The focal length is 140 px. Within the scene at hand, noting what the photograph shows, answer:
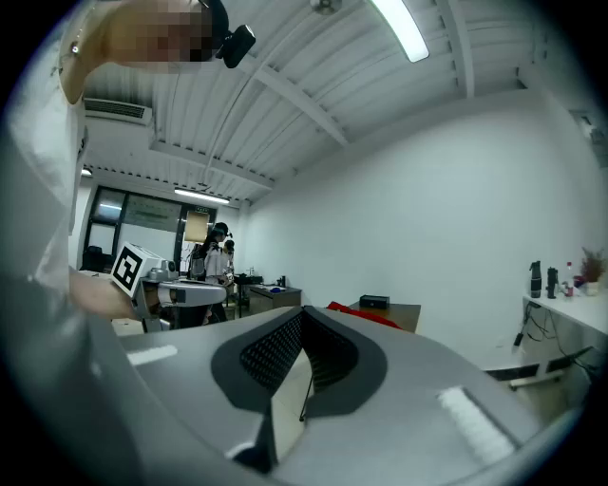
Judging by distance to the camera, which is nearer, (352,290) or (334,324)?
(334,324)

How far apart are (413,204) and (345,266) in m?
0.936

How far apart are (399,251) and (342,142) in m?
1.544

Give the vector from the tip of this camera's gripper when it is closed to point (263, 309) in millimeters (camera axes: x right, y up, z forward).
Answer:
(-575, -936, 1764)

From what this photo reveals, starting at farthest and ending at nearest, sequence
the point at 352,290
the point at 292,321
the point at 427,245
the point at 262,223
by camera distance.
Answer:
the point at 262,223 → the point at 352,290 → the point at 427,245 → the point at 292,321

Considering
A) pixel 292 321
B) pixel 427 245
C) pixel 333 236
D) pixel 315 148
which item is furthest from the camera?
pixel 315 148

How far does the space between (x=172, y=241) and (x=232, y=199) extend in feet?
6.663

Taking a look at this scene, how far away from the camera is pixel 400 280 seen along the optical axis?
1.119 metres

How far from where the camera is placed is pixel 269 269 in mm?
2689

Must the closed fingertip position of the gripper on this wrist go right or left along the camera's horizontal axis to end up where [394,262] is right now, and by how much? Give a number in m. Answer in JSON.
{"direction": "right", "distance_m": 0.830}

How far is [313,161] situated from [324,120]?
33.58 inches

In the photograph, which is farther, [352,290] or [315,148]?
[315,148]

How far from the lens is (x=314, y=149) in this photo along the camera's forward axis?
2.067 m

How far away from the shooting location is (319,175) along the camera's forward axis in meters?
2.041

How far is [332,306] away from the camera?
79.1cm

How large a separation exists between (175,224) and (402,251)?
476.9cm

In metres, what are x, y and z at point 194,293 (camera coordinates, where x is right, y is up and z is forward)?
(-0.167, -0.081, 0.178)

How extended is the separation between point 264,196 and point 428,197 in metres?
3.128

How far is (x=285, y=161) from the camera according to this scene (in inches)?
93.78

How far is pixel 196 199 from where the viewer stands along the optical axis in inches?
131.83

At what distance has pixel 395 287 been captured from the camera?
1.140 metres

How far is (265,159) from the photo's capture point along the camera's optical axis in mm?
2321

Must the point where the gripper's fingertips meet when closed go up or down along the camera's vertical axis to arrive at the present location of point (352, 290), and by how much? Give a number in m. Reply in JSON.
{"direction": "down", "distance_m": 0.492}

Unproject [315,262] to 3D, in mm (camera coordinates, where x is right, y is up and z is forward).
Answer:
(146, -297, 1877)

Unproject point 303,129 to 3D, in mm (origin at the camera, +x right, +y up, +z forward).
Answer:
(-18, 1528, 1694)

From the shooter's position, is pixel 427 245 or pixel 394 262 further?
pixel 394 262

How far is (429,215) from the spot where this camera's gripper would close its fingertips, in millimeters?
1428
